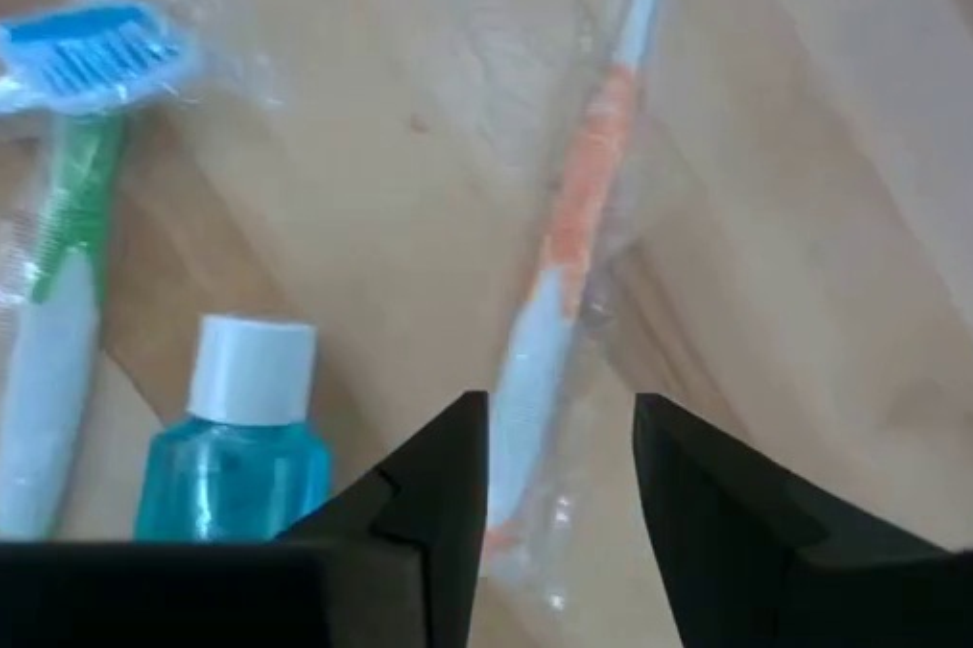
Query: The wrapped orange toothbrush at x=559, y=292: how far in front of the fingers, along the direction the hand points? Roughly is fine.
Result: Looking down the gripper's axis, the fingertips are behind the wrapped orange toothbrush at x=559, y=292 by 4cm.
Query: Find: distance between gripper tips and the green toothbrush at x=54, y=328. Roughly is fine.
Result: Distance from the fingertips to the green toothbrush at x=54, y=328: 10cm.
Query: I need to center on the small blue bottle at x=235, y=472. Shift left or right?
Result: To center on the small blue bottle at x=235, y=472, the arm must translate left.
Query: Is the pointing axis of your fingers within 1.9cm of the wrapped orange toothbrush at x=559, y=292? Yes or no?
Result: yes
Query: Camera frame question: should the TCP go up or down to point at the small blue bottle at x=235, y=472?
Result: From the wrist cam's viewpoint, getting the tool on the small blue bottle at x=235, y=472 means going down.
Query: How much distance separates the camera from the small blue bottle at x=235, y=472? Roughly is fine.
Result: The photo places the small blue bottle at x=235, y=472 at a depth of 12cm.
